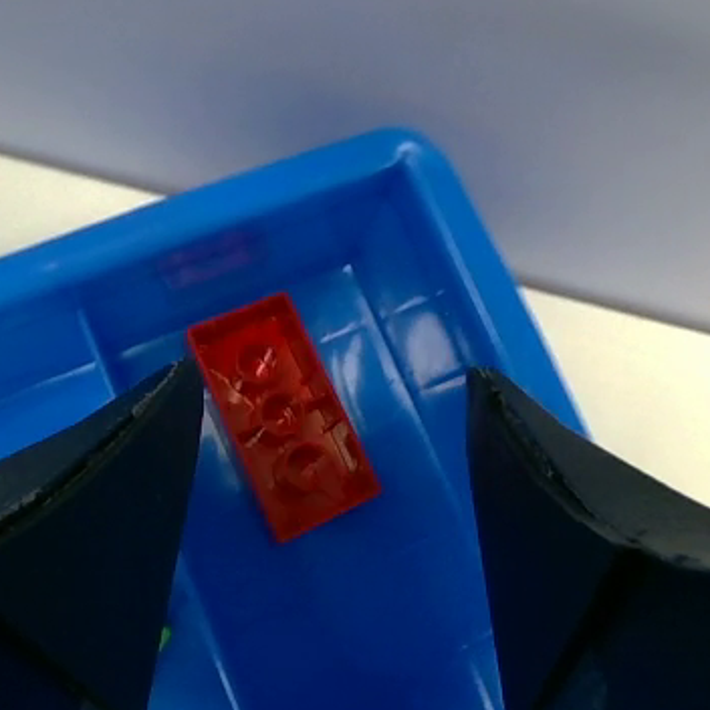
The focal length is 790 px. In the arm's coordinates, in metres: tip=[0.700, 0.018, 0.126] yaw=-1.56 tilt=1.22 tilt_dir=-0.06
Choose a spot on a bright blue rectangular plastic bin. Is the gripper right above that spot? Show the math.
Bright blue rectangular plastic bin: at (335, 644)
Spot straight below the gripper: (294, 436)
Error right in the image ≈ 0.016 m
Error up in the image ≈ -0.056 m
Image right, in the arm's axes = (cos(yaw), sin(yaw)) = (cos(-1.56), sin(-1.56)) = (0.011, -1.000)
Image up, in the arm's axes = (-sin(yaw), cos(yaw)) = (1.000, 0.011)
Move = error right * image right + error up * image up = 0.016 * (0.011, -1.000) + (-0.056) * (1.000, 0.011) = (-0.056, -0.017) m
Target = tip + move = (0.700, 0.018) + (-0.056, -0.017) = (0.644, 0.001) m
Length of the move = sqrt((-0.056)^2 + (-0.017)^2) = 0.059 m
Lined up (within 0.02 m)? 0.059 >= 0.02, so no
